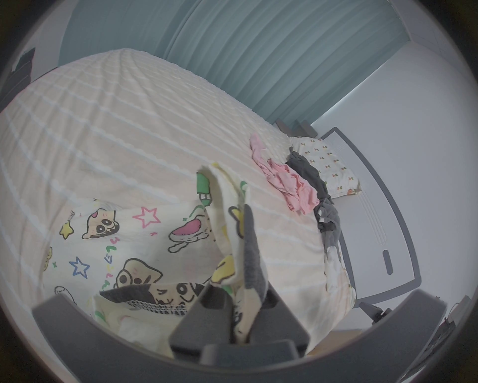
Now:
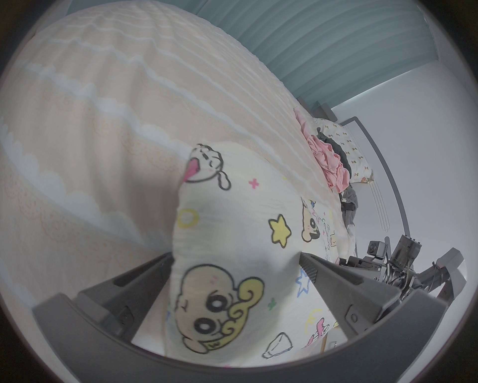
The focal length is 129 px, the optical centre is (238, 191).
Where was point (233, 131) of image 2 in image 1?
[122, 185]
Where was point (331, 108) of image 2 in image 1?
[311, 124]
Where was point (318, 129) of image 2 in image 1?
[291, 148]
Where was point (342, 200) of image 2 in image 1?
[320, 220]
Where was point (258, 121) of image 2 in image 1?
[160, 167]
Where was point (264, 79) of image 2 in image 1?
[212, 114]
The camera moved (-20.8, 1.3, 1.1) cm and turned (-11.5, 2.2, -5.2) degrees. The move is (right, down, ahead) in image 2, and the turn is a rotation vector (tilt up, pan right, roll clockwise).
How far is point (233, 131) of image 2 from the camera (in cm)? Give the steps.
Match in image 1: (122, 185)
Lens distortion: too large to triangulate
Depth by eye ≈ 15.8 cm
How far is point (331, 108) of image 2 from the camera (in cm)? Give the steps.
Match in image 1: (311, 124)
Lens distortion: too large to triangulate
Depth by eye ≈ 121.6 cm
